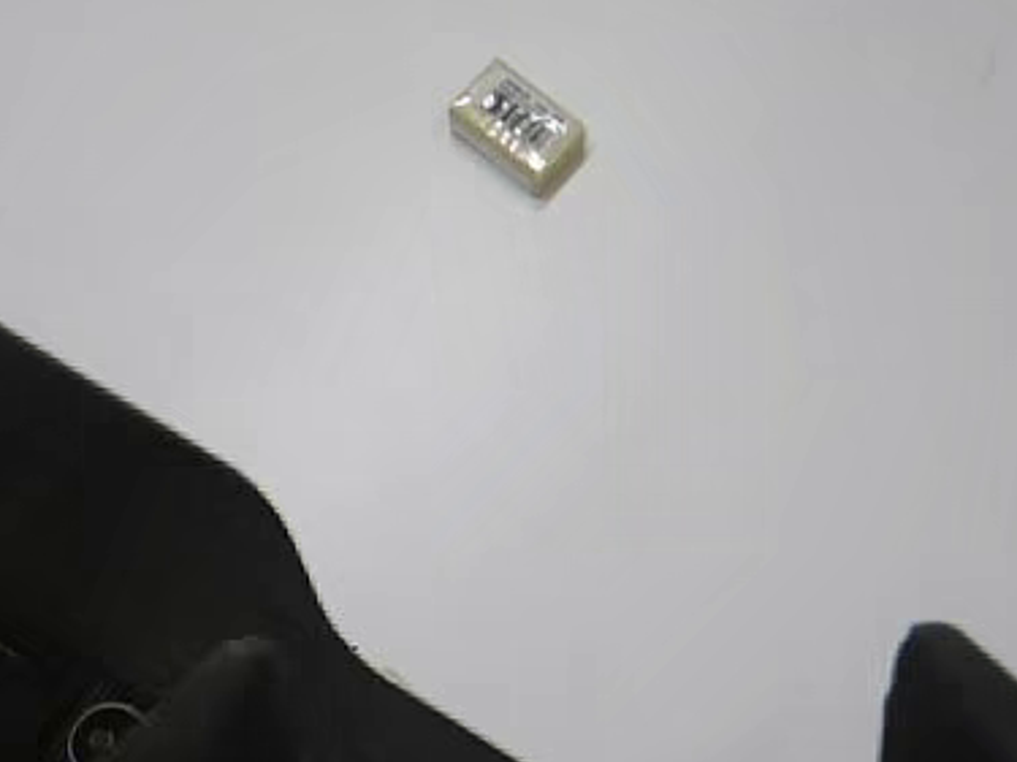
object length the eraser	35 mm
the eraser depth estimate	351 mm
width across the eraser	22 mm
